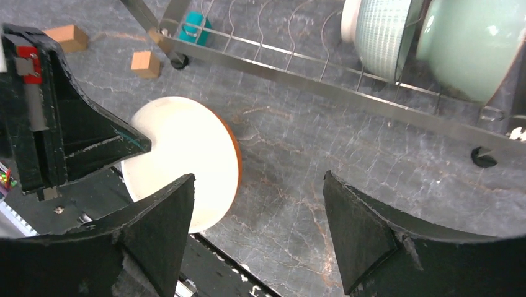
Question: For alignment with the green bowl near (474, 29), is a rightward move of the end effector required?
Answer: yes

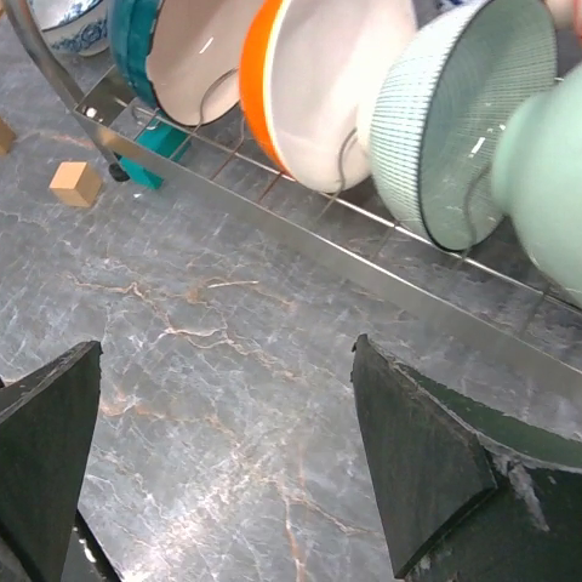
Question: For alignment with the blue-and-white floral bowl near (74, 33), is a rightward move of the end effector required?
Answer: no

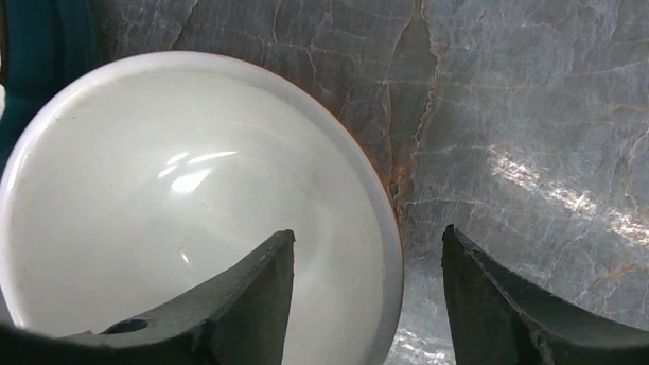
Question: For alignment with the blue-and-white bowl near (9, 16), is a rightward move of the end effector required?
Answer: no

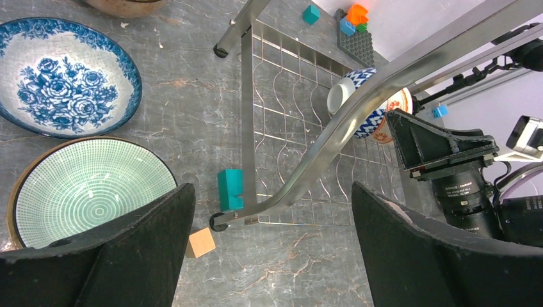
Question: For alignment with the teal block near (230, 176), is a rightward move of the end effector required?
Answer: no

